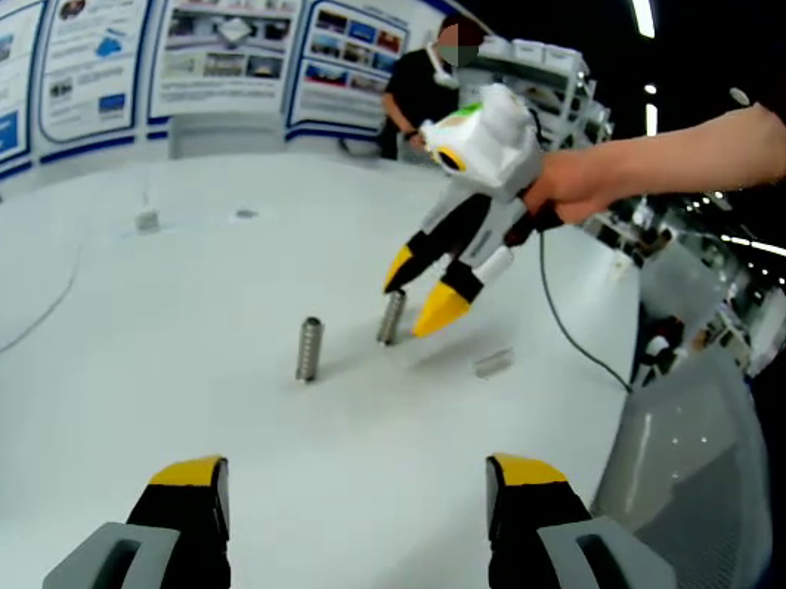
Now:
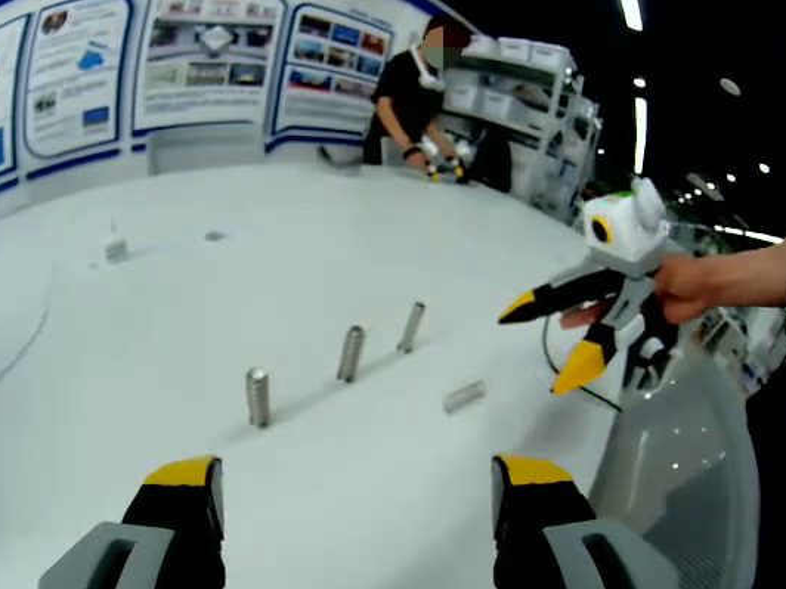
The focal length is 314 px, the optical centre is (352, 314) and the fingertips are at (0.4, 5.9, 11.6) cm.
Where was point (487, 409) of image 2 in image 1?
[514, 379]
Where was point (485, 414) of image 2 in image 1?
[512, 383]
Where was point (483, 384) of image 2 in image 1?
[510, 353]
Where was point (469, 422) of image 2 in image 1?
[497, 390]
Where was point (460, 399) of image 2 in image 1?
[489, 366]
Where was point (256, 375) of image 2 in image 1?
[313, 322]
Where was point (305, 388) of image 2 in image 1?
[347, 348]
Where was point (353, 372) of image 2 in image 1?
[393, 335]
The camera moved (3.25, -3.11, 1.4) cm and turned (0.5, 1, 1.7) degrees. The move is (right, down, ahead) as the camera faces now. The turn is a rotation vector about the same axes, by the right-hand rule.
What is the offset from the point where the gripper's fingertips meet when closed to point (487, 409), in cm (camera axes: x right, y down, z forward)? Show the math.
In image 1: (514, 379)
Lens distortion: too large to triangulate
Estimated depth ≈ 27.6 cm
Right of the camera ≈ 13.2 cm
Down from the camera ≈ 9.3 cm
From the fingertips = (right, down, depth) - fingertips = (13.2, 9.3, 27.6) - (0.4, 5.9, 11.6) = (12.8, 3.4, 16.0) cm
Between the fingers? no
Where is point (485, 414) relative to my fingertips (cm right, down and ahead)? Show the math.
In image 1: (512, 383)
Lens distortion: too large to triangulate
Estimated depth ≈ 27.2 cm
Right of the camera ≈ 12.8 cm
Down from the camera ≈ 9.6 cm
From the fingertips = (right, down, depth) - fingertips = (12.8, 9.6, 27.2) - (0.4, 5.9, 11.6) = (12.4, 3.7, 15.6) cm
Between the fingers? no
